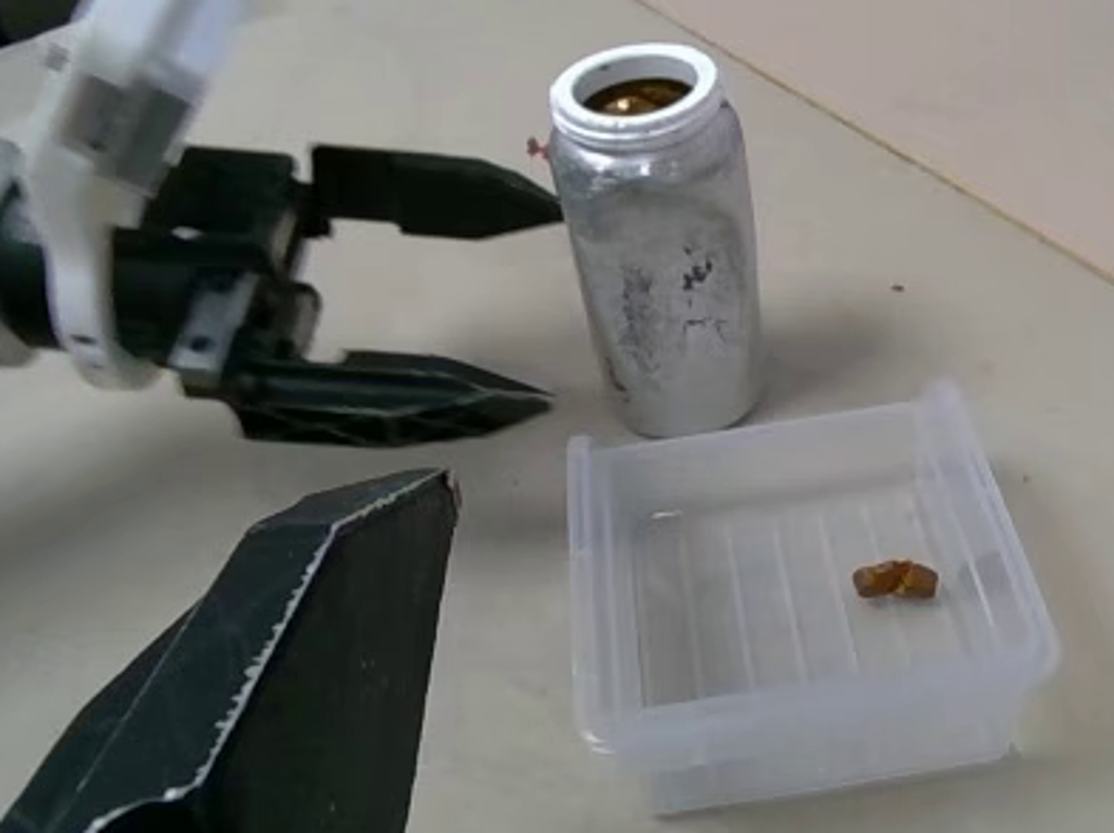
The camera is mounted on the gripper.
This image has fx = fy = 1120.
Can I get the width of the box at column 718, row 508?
~10.9 cm
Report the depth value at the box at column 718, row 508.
~32.1 cm
